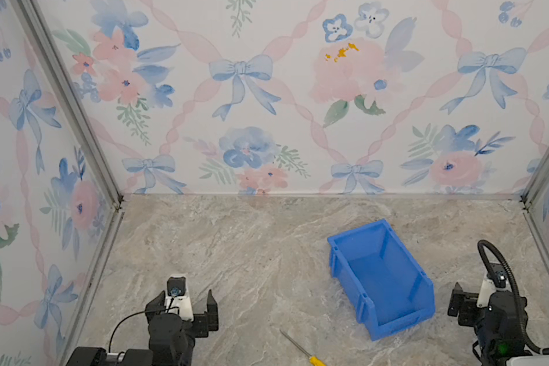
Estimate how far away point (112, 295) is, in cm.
102.8
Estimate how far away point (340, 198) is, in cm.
122.9
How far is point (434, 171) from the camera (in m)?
1.196
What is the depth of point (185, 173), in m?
1.205
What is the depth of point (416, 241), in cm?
113.1
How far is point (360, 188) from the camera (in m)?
1.250
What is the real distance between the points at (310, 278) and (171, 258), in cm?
35.6
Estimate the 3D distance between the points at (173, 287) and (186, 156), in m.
0.485
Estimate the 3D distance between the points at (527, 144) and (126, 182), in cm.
108.6
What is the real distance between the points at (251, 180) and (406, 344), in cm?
60.5
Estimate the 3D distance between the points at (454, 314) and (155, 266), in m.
0.709
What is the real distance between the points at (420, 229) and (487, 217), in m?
0.194
